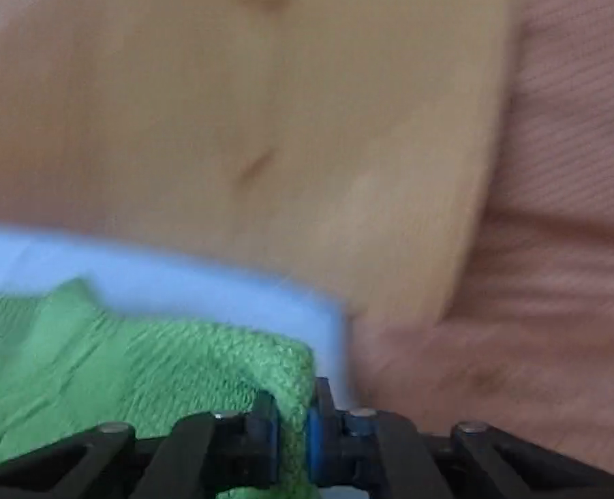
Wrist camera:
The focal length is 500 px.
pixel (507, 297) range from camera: 0.22 meters.
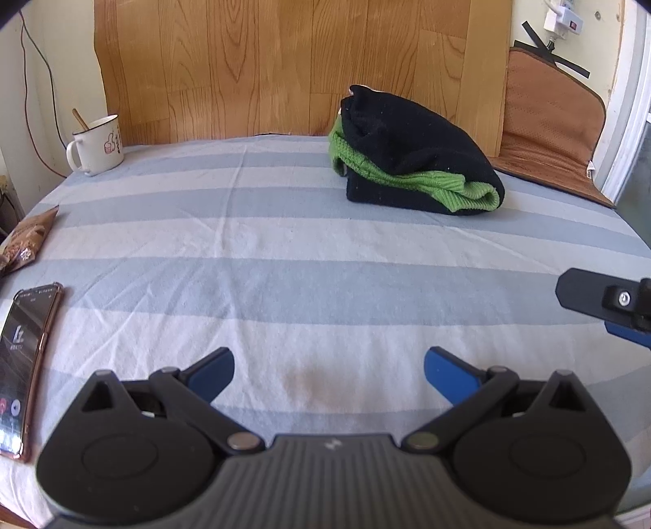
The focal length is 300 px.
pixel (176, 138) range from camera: 0.47 meters.
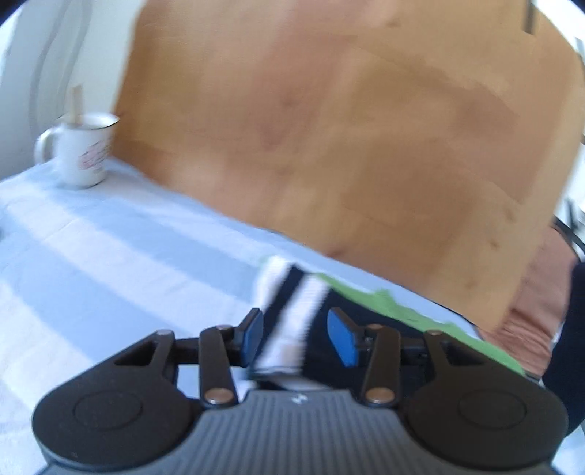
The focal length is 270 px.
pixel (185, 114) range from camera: 0.32 meters.
